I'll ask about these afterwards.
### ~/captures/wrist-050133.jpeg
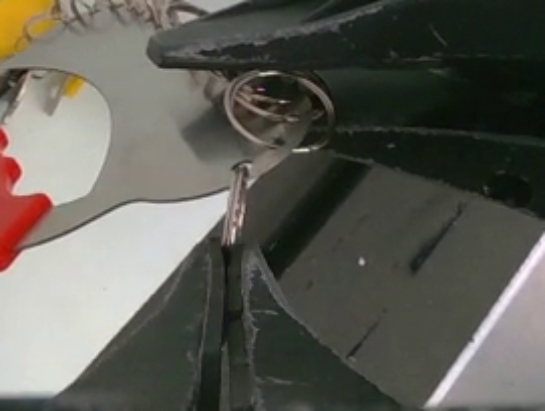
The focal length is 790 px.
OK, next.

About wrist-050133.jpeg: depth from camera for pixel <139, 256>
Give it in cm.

34.3 cm

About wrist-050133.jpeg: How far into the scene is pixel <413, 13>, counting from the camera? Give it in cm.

15.2 cm

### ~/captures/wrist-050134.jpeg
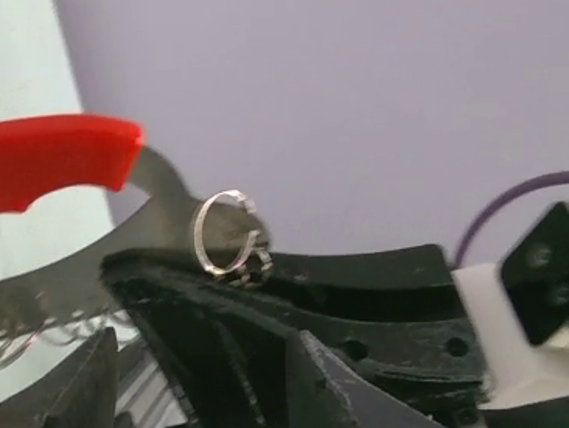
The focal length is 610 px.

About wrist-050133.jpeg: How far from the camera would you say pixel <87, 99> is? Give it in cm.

32.4 cm

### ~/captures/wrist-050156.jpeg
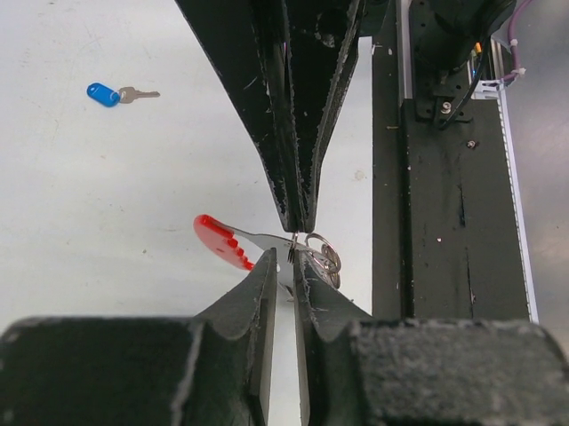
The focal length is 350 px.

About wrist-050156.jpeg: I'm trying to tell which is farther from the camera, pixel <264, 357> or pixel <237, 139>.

pixel <237, 139>

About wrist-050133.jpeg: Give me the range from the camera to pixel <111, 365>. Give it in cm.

9.1 cm

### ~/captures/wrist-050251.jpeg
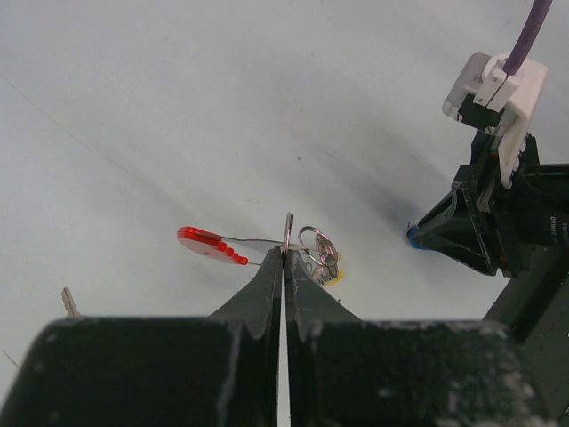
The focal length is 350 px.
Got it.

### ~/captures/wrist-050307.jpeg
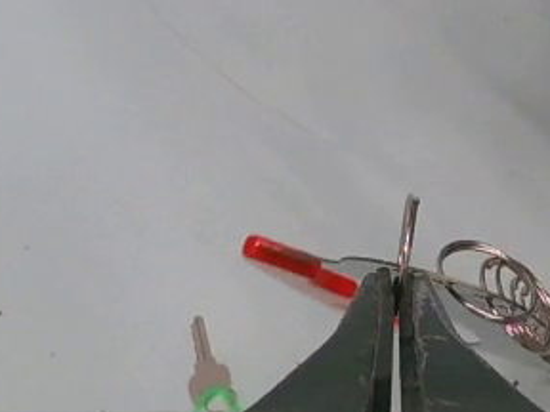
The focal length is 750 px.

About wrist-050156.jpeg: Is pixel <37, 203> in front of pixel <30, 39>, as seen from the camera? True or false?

true

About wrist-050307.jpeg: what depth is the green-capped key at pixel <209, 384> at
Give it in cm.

42.7 cm

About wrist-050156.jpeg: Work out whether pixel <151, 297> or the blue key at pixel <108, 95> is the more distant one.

the blue key at pixel <108, 95>

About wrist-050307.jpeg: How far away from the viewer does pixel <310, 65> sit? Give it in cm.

49.1 cm

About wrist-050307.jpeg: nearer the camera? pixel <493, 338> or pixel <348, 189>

pixel <493, 338>

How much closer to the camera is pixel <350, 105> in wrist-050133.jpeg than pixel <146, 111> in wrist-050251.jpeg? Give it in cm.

21.8 cm

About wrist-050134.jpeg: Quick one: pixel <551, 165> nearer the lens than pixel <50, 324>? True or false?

false

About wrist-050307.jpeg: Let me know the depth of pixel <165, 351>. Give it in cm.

44.7 cm

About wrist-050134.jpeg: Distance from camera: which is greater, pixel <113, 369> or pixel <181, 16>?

pixel <181, 16>

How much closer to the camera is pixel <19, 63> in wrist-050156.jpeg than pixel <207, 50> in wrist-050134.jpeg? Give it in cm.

31.4 cm

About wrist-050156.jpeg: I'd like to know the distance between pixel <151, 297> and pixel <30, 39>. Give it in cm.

41.0 cm

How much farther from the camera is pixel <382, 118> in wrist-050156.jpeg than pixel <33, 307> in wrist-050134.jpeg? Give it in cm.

26.3 cm

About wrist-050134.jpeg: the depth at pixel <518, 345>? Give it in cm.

22.1 cm

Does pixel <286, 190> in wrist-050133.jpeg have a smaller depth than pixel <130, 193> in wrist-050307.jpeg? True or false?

true

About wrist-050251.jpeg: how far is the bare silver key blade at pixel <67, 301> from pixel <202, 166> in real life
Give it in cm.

18.6 cm

